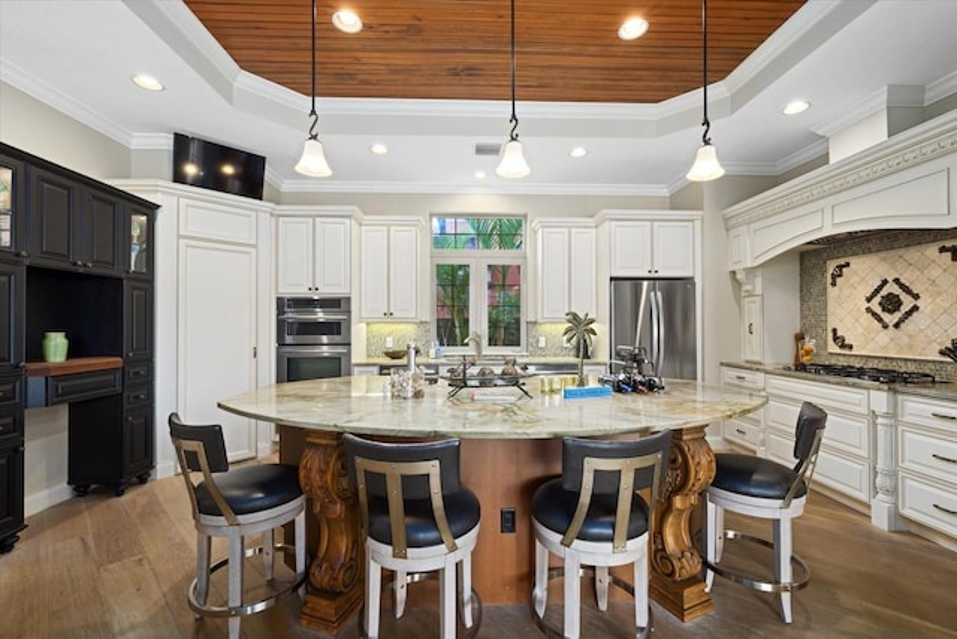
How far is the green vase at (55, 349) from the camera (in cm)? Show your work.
Edges: (55, 331), (55, 363)
Real size ≈ 22.5 cm
Size in the image = 363 - 331 = 32 px
Focal length ≈ 420 px
Distance = focal length × real size / size in the image = 420 × 22.5 / 32 = 295.3 cm
